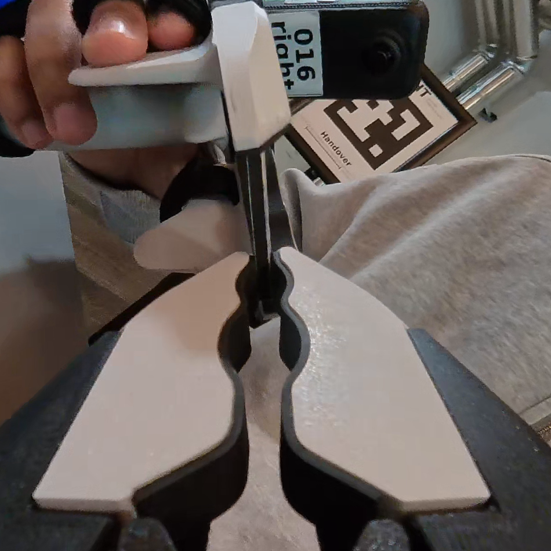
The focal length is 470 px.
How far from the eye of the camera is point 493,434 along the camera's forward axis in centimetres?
7.3

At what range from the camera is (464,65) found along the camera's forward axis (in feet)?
10.341

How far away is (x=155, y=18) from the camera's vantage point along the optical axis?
14.4 cm

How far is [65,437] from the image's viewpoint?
0.072 metres

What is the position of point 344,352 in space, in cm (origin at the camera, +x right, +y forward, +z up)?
(1.3, 8.9, -1.5)

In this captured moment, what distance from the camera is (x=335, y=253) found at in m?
0.364

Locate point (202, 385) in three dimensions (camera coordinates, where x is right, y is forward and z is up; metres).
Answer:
(-0.013, 0.081, -0.020)

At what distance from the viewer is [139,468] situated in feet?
0.221

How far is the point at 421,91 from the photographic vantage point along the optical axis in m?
0.910

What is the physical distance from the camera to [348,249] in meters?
0.359

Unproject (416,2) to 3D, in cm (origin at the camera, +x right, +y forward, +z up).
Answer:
(6.2, 20.9, 11.9)

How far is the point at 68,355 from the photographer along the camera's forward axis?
214mm
